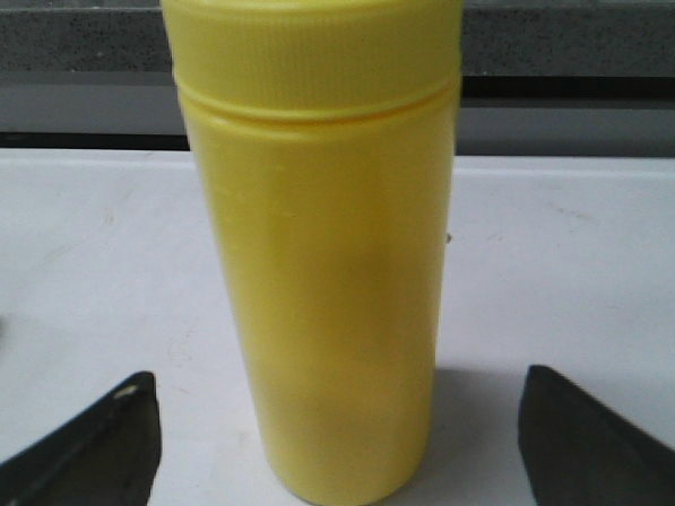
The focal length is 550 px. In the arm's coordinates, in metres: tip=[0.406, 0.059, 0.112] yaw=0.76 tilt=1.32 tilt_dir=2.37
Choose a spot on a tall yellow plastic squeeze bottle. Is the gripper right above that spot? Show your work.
Tall yellow plastic squeeze bottle: at (319, 102)
Where the gripper would land: below the image
Error right in the image ≈ 0.004 m
Error up in the image ≈ 0.017 m
Image right, in the arm's axes = (cos(yaw), sin(yaw)) = (cos(0.76), sin(0.76)) = (0.725, 0.689)
Image up, in the arm's axes = (-sin(yaw), cos(yaw)) = (-0.689, 0.725)
Move = error right * image right + error up * image up = 0.004 * (0.725, 0.689) + 0.017 * (-0.689, 0.725) = (-0.009, 0.015) m
New position = tip + move = (0.406, 0.059) + (-0.009, 0.015) = (0.397, 0.074) m
Length of the move = sqrt((-0.009)^2 + 0.015^2) = 0.017 m
Lined up (within 0.02 m)? 0.017 < 0.02, so yes
